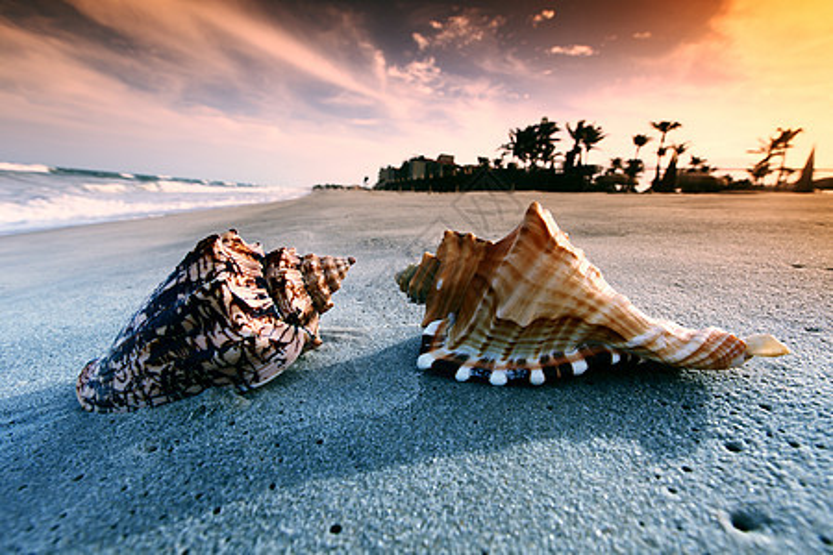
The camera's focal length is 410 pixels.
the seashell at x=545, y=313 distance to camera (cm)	14.5
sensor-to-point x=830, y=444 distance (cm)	11.3
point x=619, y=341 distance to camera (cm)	14.2
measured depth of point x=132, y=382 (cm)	14.7
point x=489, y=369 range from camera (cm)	15.3
